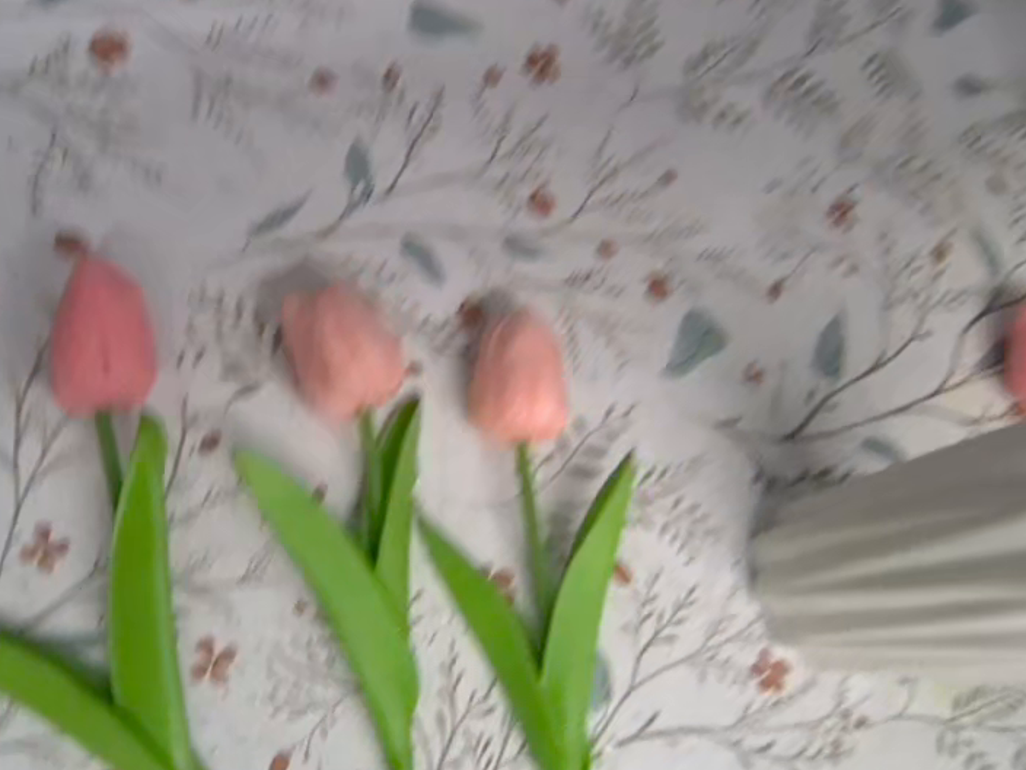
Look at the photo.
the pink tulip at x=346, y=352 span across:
3.4 centimeters
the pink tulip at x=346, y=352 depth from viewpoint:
31.9 centimeters
